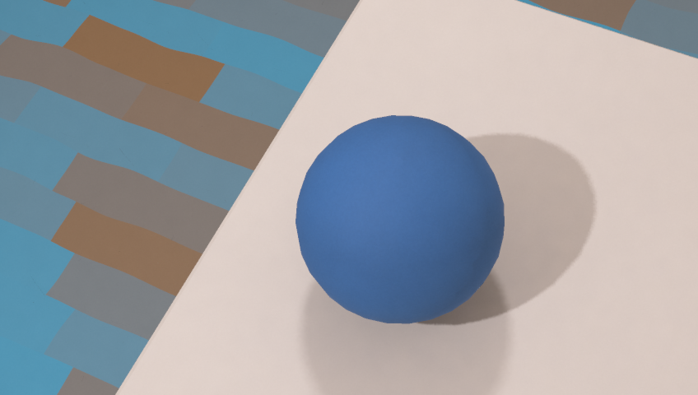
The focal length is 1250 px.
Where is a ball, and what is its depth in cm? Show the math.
Pixel: (400, 219)
Edge pixels: (295, 219), (504, 219)
Span in pixels = 504 - 295 = 209 px
Real span ≈ 6.5 cm
Distance = focal length * real span / span in pixels = 1250 * 6.5 / 209 = 38.9 cm
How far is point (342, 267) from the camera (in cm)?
37.7
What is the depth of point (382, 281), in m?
0.373
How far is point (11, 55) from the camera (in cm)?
154.1
